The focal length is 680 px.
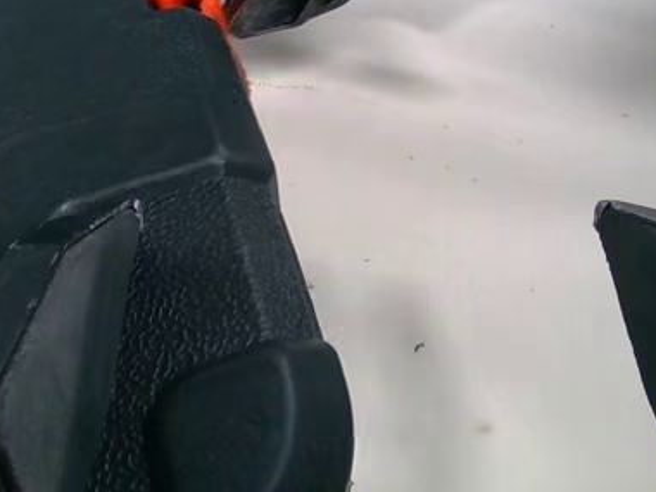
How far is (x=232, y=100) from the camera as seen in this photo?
11.8 centimetres

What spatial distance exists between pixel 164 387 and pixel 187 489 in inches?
0.54

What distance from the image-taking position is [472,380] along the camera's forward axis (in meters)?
0.158

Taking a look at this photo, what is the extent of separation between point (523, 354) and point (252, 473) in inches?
3.63

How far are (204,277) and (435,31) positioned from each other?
13.7cm

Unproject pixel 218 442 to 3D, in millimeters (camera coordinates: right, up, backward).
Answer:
(-14, -25, -90)

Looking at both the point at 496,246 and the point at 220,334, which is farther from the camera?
the point at 496,246

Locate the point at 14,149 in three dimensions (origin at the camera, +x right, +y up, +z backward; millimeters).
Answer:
(-50, 15, -107)

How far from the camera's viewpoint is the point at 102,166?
107 mm

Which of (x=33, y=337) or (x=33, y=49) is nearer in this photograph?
(x=33, y=337)

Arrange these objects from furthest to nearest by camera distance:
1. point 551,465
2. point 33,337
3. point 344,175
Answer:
point 344,175
point 551,465
point 33,337

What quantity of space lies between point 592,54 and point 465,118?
5.4 centimetres

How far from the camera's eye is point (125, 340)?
96 millimetres

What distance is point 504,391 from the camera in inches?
6.19

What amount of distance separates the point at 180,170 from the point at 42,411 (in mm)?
48

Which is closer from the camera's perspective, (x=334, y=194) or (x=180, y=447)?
(x=180, y=447)

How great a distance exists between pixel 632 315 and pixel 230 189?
62mm

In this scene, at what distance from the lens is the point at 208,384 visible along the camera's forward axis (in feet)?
0.306

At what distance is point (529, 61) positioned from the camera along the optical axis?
0.207 meters

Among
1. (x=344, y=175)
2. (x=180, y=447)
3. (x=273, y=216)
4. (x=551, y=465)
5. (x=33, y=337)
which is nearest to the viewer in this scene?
(x=33, y=337)

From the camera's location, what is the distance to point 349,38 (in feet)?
0.659

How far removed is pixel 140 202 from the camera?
10.5 cm

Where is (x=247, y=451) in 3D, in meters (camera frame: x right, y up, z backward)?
(-0.010, -0.026, -0.089)
